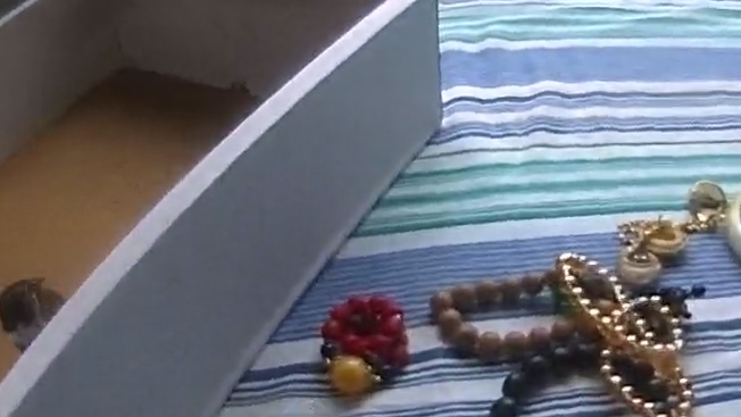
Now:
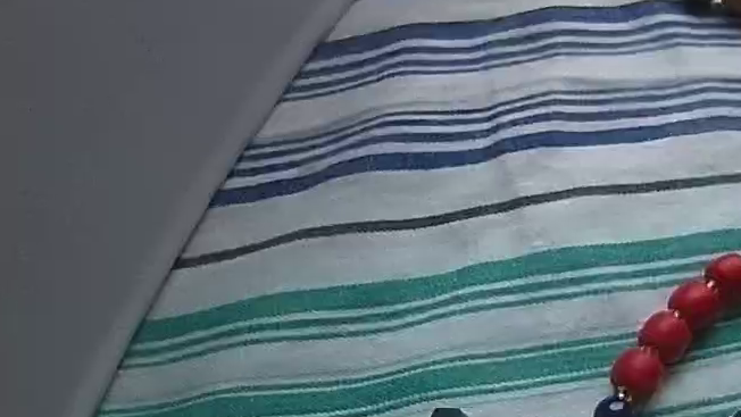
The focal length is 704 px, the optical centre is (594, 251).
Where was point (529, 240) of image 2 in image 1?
out of view
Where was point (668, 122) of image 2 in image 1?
out of view
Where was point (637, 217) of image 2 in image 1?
out of view
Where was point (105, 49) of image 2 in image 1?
[132, 391]
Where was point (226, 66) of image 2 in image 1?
[192, 391]
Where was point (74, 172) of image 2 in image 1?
out of view
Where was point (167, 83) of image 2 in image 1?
[162, 403]
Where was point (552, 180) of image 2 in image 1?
out of view
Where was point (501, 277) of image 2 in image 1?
out of view
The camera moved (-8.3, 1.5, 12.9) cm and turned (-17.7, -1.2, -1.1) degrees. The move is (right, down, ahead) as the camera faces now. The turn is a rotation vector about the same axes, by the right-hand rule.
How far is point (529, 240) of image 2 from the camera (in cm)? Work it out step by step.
In image 1: out of view, so can't triangulate
Depth by eye ~ 15.1 cm
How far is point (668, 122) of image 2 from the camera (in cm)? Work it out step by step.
In image 1: out of view, so can't triangulate
Depth by eye ~ 16.9 cm
